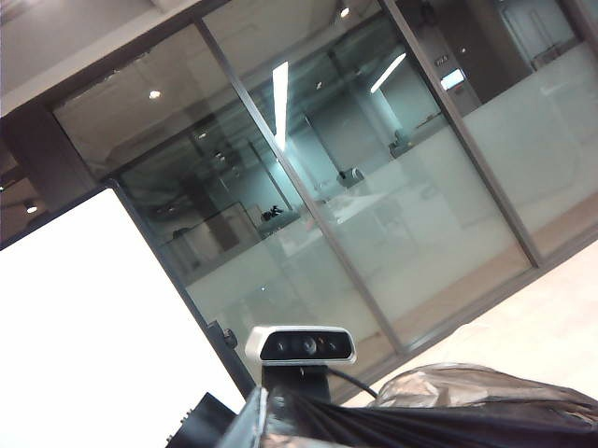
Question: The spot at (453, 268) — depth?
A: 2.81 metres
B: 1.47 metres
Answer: A

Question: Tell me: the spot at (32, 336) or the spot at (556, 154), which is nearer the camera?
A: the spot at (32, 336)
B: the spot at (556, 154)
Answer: A

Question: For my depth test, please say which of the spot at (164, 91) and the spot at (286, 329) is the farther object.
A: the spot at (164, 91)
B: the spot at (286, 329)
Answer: A

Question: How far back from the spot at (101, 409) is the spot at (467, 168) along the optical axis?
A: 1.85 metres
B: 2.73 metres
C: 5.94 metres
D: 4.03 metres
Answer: A

